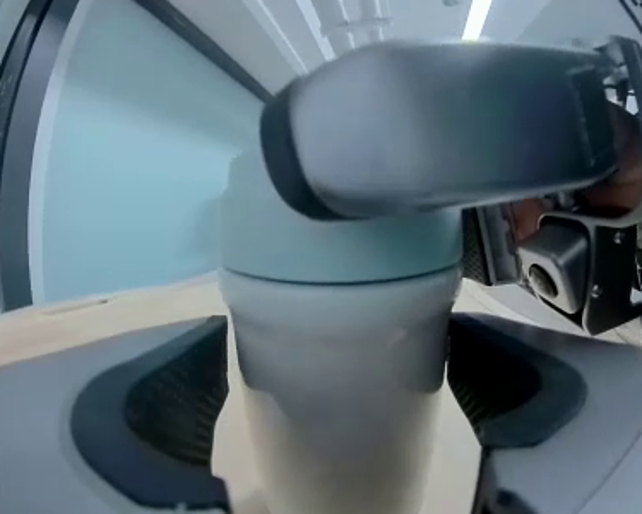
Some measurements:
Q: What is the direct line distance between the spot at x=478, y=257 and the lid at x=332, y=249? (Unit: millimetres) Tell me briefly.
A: The Euclidean distance from the spot at x=478, y=257 to the lid at x=332, y=249 measures 125 millimeters.
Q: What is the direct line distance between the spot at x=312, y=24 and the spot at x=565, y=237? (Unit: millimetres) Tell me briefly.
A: The Euclidean distance from the spot at x=312, y=24 to the spot at x=565, y=237 measures 1744 millimeters.
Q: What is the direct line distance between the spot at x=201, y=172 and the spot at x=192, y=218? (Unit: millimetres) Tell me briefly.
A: The Euclidean distance from the spot at x=201, y=172 to the spot at x=192, y=218 measures 237 millimeters.
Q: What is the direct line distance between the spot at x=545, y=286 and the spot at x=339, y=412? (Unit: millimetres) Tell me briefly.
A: The Euclidean distance from the spot at x=545, y=286 to the spot at x=339, y=412 measures 103 millimeters.
